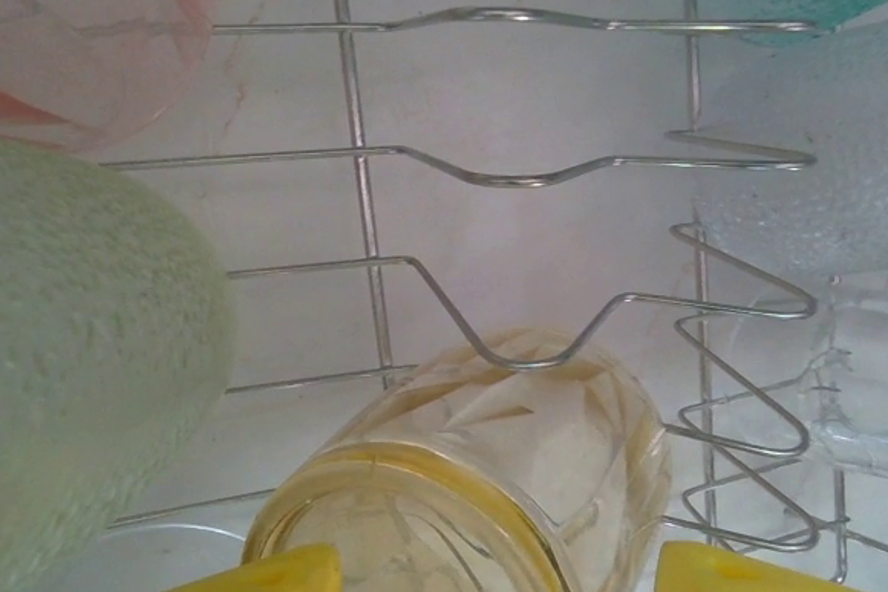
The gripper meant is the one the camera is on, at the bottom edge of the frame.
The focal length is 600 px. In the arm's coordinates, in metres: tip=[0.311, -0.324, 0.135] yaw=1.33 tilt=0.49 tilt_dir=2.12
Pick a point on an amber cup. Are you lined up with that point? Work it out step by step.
Amber cup: at (475, 519)
Where the gripper would land: (491, 561)
Error right in the picture ≈ -0.002 m
Error up in the picture ≈ 0.007 m
Picture right, in the arm's axes = (cos(yaw), sin(yaw)) = (cos(1.33), sin(1.33)) = (0.238, 0.971)
Picture up, in the arm's axes = (-sin(yaw), cos(yaw)) = (-0.971, 0.238)
Move = error right × picture right + error up × picture up = -0.002 × (0.238, 0.971) + 0.007 × (-0.971, 0.238) = (-0.007, 0.000) m
New position = tip + move = (0.311, -0.324) + (-0.007, 0.000) = (0.304, -0.324) m
Distance to move = √((-0.007)² + 0.000²) = 0.007 m
Lined up (within 0.02 m)? 0.007 < 0.02, so yes
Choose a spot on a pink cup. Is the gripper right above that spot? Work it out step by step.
Pink cup: at (94, 60)
Where the gripper would land: (491, 561)
Error right in the picture ≈ -0.074 m
Error up in the picture ≈ 0.107 m
Picture right, in the arm's axes = (cos(yaw), sin(yaw)) = (cos(1.33), sin(1.33)) = (0.238, 0.971)
Picture up, in the arm's axes = (-sin(yaw), cos(yaw)) = (-0.971, 0.238)
Move = error right × picture right + error up × picture up = -0.074 × (0.238, 0.971) + 0.107 × (-0.971, 0.238) = (-0.122, -0.046) m
New position = tip + move = (0.311, -0.324) + (-0.122, -0.046) = (0.189, -0.370) m
Distance to move = √((-0.122)² + (-0.046)²) = 0.130 m
Lined up (within 0.02 m)? 0.130 ≥ 0.02, so no
